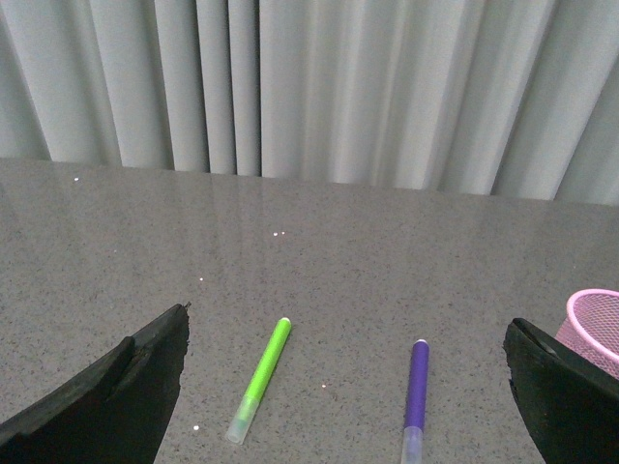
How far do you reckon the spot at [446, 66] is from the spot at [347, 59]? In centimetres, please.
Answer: 15.1
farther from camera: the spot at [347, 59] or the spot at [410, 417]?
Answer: spot at [347, 59]
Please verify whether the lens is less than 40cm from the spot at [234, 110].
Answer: No.
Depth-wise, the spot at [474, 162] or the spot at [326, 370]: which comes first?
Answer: spot at [326, 370]
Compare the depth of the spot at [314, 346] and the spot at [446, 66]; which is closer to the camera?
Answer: spot at [314, 346]
